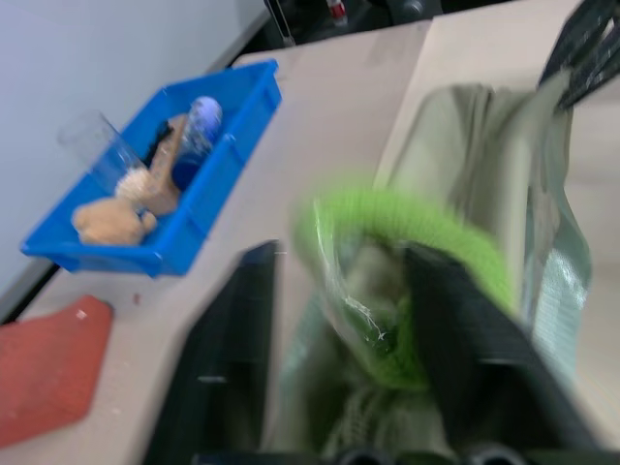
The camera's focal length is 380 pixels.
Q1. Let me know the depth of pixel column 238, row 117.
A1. 488 mm

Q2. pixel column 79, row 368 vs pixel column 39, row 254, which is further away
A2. Pixel column 39, row 254

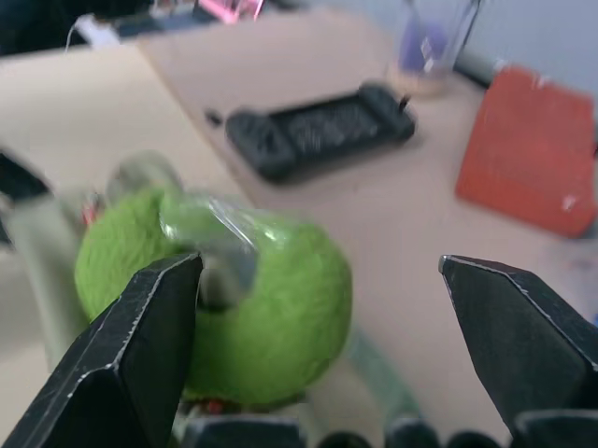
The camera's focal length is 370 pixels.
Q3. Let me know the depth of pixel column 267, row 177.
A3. 356 mm

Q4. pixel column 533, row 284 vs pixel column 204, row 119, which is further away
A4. Pixel column 204, row 119

